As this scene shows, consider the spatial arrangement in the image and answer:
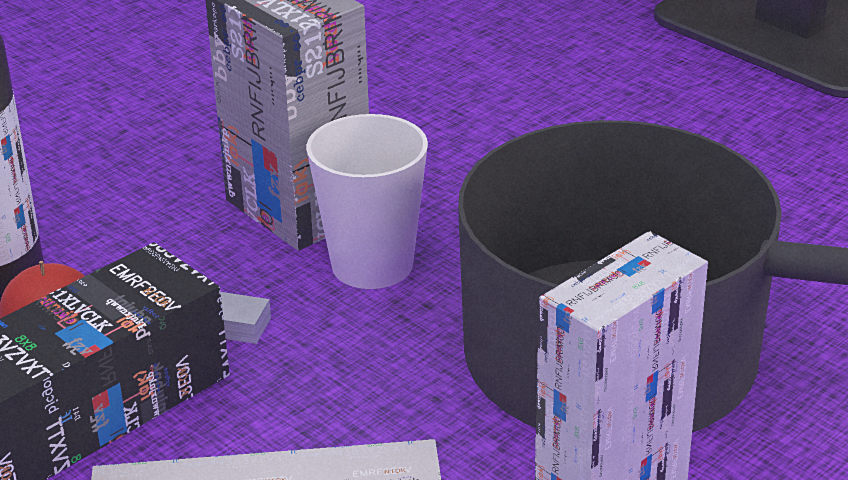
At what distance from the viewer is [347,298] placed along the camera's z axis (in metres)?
1.161

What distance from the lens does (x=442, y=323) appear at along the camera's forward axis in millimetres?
1135

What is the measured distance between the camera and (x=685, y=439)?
3.047 feet

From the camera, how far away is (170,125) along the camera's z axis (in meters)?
1.359

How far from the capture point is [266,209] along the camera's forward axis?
1.221 meters

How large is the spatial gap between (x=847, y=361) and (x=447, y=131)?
1.297 feet

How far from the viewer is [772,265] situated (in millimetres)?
1000

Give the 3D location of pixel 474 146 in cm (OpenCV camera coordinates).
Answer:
(4.0, -7.4, 132.3)

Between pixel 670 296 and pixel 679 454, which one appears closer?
pixel 670 296

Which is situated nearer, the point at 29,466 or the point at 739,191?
the point at 29,466

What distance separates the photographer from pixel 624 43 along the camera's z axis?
146.0cm

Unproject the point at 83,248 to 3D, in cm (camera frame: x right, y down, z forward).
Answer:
(-24.7, 0.6, 121.7)

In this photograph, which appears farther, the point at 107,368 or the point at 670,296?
the point at 107,368

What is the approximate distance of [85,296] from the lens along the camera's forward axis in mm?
1045

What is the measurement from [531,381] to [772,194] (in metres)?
0.192

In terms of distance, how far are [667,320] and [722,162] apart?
26.7cm

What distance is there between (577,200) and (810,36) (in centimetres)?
39.2
